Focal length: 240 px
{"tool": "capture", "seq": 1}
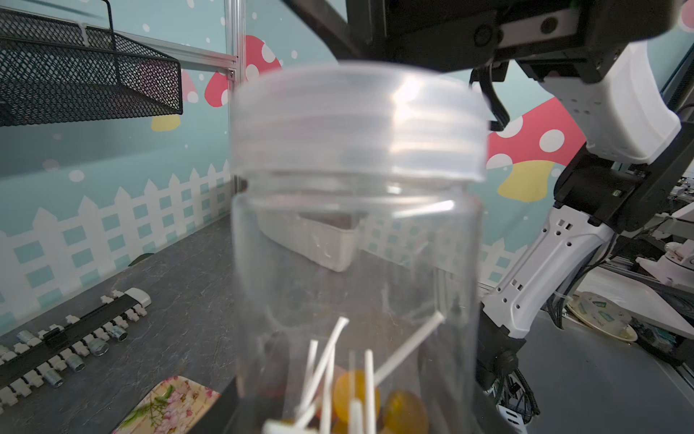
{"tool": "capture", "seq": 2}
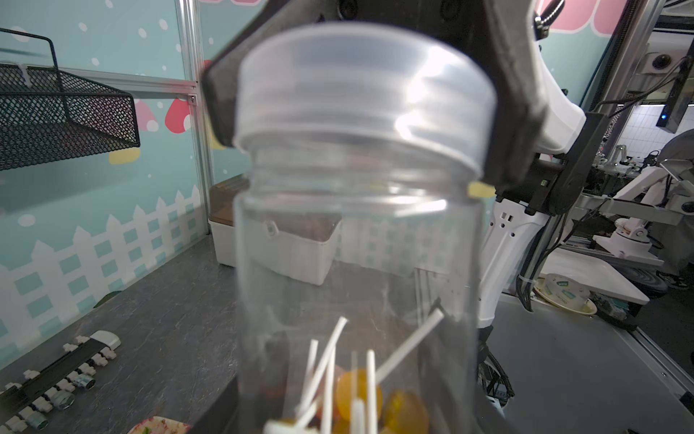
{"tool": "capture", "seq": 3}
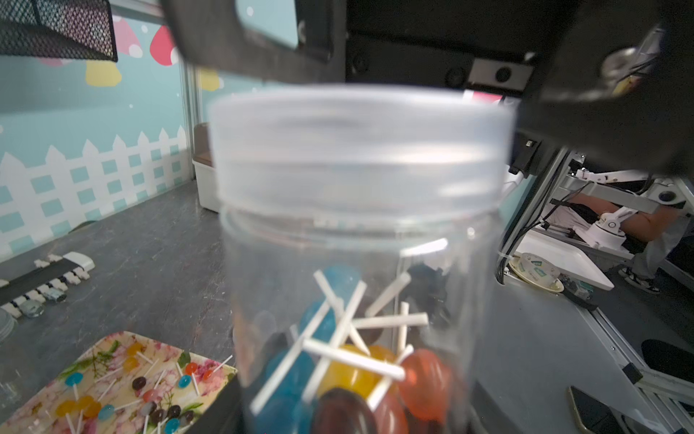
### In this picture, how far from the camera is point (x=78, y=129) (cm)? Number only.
51.7

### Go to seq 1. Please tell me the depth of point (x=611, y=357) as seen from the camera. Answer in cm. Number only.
56.4

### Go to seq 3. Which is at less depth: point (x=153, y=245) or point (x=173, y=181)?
point (x=153, y=245)

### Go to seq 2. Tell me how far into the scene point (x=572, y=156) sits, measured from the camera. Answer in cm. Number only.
32.3

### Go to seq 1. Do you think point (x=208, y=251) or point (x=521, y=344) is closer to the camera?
point (x=521, y=344)

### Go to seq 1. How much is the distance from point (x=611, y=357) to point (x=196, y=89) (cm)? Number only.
119.5

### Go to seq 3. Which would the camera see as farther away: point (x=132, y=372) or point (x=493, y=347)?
point (x=493, y=347)

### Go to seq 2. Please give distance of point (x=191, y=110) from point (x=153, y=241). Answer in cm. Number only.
37.5

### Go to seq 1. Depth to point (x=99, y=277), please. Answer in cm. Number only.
53.2

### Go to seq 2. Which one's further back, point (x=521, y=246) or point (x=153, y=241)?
point (x=153, y=241)

